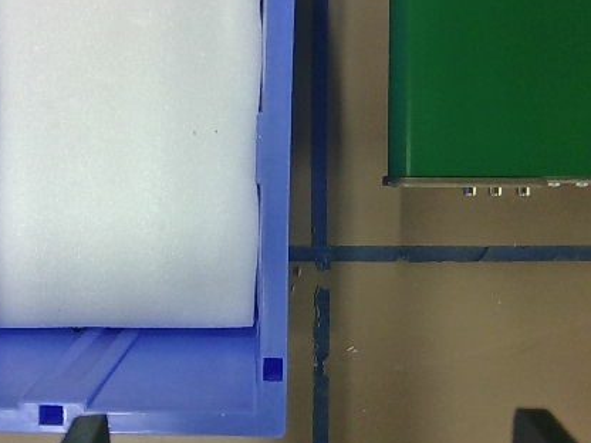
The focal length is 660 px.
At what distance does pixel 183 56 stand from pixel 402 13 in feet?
0.406

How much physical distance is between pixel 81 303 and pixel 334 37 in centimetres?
22.0

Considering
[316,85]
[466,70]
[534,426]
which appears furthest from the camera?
[316,85]

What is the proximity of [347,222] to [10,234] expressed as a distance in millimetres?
201

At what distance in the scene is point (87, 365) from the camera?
331 millimetres

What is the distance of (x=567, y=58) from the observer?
34.1 cm

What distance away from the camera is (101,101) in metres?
0.369

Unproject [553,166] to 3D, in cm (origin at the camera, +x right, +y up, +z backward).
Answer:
(13.2, 2.8, -34.3)

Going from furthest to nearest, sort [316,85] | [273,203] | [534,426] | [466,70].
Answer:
[316,85] → [466,70] → [273,203] → [534,426]

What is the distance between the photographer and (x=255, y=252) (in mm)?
380

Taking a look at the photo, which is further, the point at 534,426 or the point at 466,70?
the point at 466,70

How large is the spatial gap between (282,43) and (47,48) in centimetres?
16.8

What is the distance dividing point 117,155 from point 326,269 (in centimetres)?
14.6

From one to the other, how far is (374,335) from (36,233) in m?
0.214

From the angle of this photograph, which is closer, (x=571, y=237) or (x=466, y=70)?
(x=466, y=70)

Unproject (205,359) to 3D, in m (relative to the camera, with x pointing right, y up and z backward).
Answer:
(-0.047, -0.073, -0.346)

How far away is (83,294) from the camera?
14.72 inches

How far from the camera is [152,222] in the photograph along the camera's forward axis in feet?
1.229

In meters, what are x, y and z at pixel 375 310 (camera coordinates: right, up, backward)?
(0.050, -0.055, -0.419)

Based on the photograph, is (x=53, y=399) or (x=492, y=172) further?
(x=492, y=172)

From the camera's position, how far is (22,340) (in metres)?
0.367

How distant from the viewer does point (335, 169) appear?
411mm

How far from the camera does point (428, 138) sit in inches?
13.41
